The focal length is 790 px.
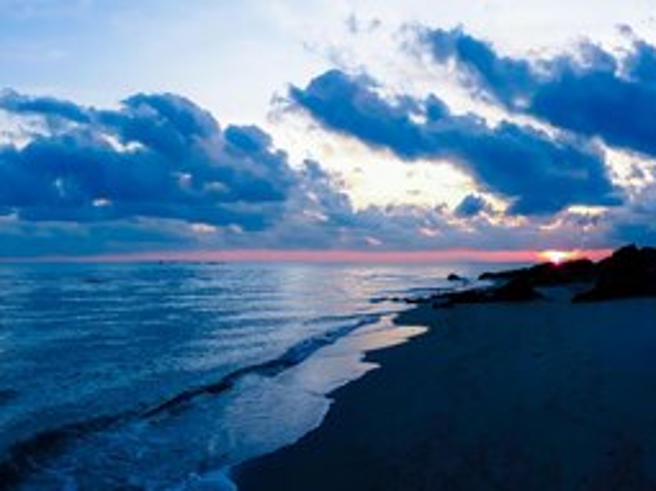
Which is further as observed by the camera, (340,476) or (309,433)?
(309,433)

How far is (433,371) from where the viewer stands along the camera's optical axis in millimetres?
14775

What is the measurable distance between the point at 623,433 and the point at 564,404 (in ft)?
5.96

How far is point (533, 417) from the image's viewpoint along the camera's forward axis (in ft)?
31.0

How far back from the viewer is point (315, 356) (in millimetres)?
19612

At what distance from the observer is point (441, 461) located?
787cm

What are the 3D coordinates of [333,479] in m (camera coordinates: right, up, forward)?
(0.03, -2.25, 7.63)

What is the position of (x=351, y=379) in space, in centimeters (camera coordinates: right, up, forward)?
(39, -256, 1521)

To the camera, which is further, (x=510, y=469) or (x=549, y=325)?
(x=549, y=325)

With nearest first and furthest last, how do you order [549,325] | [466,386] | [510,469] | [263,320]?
[510,469]
[466,386]
[549,325]
[263,320]

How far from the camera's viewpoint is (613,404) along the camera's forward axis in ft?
31.8

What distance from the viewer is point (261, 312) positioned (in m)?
36.8

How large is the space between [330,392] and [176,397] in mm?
2675

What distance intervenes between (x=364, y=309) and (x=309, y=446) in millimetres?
30197

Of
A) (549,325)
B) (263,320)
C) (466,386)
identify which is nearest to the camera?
(466,386)

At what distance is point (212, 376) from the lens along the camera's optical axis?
15869 millimetres

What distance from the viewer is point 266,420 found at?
445 inches

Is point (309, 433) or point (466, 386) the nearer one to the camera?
point (309, 433)

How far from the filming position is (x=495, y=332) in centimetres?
2151

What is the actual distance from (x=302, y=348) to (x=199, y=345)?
2989 mm

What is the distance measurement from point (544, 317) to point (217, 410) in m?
15.3

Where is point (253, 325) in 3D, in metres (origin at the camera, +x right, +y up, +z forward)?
(-2.85, -2.98, 29.27)

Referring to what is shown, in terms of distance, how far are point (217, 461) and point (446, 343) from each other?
12.0 meters
